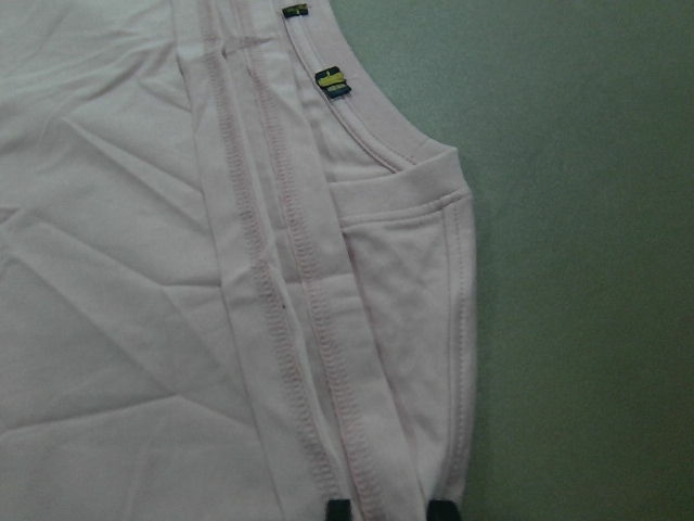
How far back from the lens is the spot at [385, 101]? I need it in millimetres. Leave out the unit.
224
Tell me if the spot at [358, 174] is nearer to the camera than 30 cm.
Yes
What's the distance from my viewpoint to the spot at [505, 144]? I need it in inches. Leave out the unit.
8.3
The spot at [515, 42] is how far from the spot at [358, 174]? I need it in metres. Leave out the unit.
0.102
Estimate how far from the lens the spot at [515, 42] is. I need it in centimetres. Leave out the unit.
23.4
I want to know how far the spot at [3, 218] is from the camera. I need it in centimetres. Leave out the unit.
20.9
